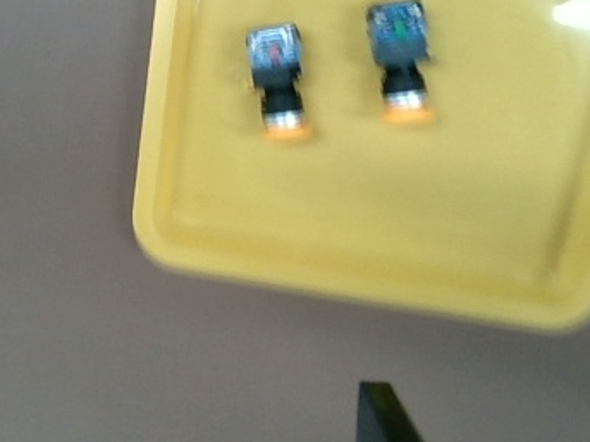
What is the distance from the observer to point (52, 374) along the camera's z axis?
0.535 meters

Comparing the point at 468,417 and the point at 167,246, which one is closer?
the point at 167,246

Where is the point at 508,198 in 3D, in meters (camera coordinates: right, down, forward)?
(0.150, -0.017, 0.496)

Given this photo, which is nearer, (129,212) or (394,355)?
(129,212)

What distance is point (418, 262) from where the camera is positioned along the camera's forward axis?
50.9 centimetres

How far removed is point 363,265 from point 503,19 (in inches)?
7.76

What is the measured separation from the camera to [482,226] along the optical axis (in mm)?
502

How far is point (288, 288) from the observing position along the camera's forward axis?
0.515 m

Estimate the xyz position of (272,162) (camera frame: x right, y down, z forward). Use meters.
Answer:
(-0.017, -0.043, 0.487)

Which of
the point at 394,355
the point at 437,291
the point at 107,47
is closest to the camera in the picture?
the point at 107,47

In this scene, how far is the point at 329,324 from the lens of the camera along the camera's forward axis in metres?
0.523

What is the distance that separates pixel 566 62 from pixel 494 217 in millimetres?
117

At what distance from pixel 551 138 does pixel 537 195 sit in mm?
41

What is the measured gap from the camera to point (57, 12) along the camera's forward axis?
0.454m

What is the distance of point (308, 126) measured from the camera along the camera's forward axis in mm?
476

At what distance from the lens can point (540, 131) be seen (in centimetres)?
48.1

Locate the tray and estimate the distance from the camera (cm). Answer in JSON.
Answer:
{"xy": [176, 238], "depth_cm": 48.8}

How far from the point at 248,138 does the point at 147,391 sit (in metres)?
0.222
